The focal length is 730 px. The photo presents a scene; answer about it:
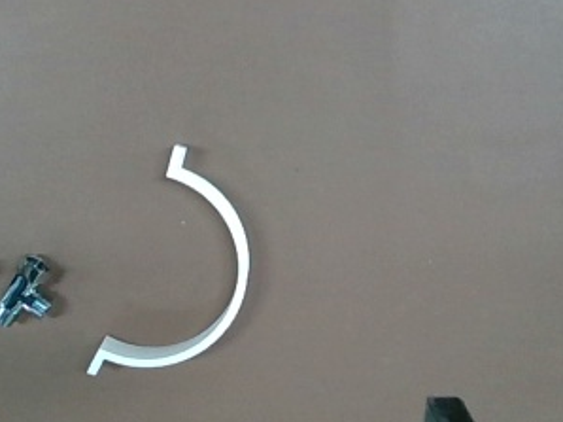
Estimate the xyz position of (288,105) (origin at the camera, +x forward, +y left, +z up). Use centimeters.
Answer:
(57.1, -0.5, 8.4)

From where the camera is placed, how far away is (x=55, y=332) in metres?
0.596

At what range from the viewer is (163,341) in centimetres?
59.9

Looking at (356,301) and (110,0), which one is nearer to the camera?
(110,0)

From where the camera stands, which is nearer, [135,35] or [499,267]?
[135,35]

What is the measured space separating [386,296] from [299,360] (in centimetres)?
8.7

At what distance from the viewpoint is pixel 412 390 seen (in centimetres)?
61.0

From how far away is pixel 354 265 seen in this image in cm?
59.3

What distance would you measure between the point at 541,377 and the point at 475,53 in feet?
0.872

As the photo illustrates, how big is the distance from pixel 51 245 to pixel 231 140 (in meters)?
0.166

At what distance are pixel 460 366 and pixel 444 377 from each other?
0.015m

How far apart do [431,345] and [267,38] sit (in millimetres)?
278

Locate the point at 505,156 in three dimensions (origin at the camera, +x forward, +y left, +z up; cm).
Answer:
(58.1, -17.6, 4.4)

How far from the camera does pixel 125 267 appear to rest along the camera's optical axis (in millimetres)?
589

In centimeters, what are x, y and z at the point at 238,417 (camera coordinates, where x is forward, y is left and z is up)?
(61.1, 3.5, -16.6)

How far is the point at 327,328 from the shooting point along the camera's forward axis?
0.601m

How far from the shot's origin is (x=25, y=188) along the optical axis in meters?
0.577

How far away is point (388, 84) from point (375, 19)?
5.1 centimetres

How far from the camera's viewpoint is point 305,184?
0.581 meters

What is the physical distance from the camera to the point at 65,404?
0.606 metres

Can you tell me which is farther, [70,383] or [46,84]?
[70,383]
